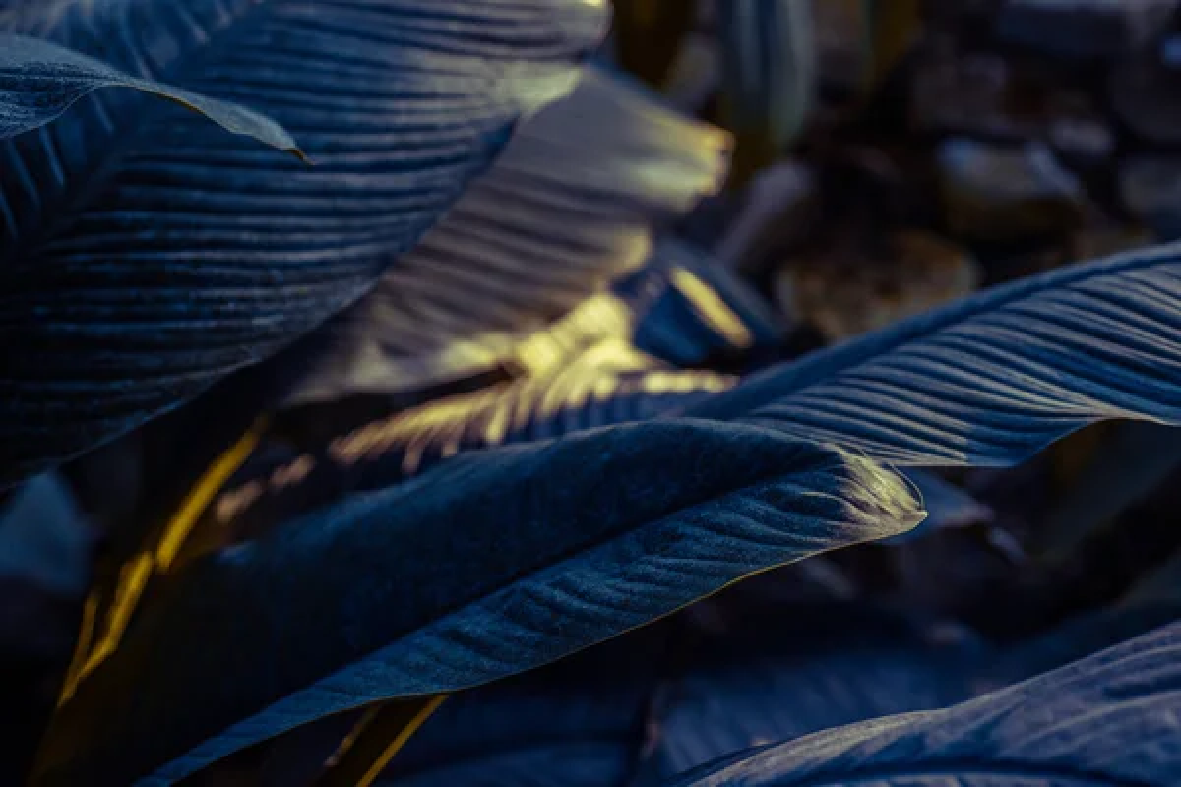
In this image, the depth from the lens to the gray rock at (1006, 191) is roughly 101.1 cm.
